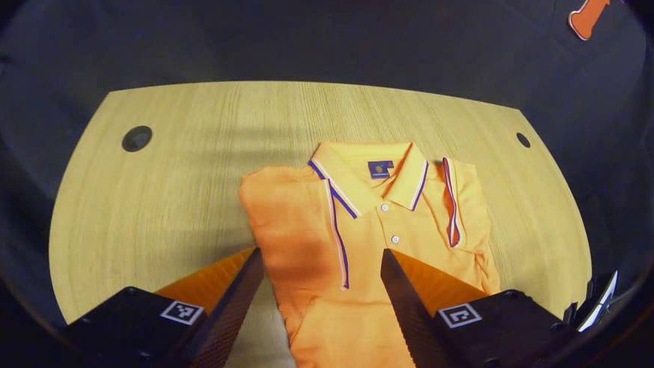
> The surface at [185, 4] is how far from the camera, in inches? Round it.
7 in
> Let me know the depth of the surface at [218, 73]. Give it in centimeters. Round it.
32 cm
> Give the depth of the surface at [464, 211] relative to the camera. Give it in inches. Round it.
11 in
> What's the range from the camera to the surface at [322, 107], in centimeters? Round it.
36 cm
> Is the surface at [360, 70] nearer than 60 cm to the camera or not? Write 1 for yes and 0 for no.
1
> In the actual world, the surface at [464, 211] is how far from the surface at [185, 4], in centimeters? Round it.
49 cm
